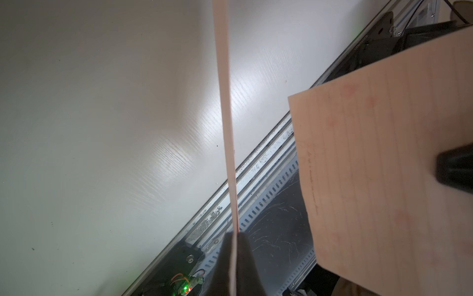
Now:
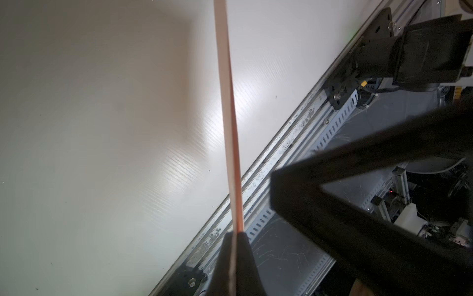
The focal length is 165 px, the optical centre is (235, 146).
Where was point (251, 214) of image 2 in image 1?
[252, 196]
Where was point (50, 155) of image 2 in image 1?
[65, 105]
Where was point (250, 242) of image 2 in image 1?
[248, 225]
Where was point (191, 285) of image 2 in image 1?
[188, 261]
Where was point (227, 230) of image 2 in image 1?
[227, 210]
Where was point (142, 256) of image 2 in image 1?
[143, 226]
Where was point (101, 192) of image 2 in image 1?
[111, 153]
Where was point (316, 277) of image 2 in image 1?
[304, 269]
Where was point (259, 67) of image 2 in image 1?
[273, 49]
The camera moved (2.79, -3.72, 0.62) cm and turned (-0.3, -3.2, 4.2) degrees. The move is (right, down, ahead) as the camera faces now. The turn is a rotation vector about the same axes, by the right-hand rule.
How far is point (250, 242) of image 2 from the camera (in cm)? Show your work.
Match in image 1: (248, 225)
Lens distortion: small, but non-square pixels can throw off triangulation
Estimated depth ≈ 36.9 cm
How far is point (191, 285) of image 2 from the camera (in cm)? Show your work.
Match in image 1: (188, 261)
Lens distortion: small, but non-square pixels can throw off triangulation
Estimated depth ≈ 30.3 cm
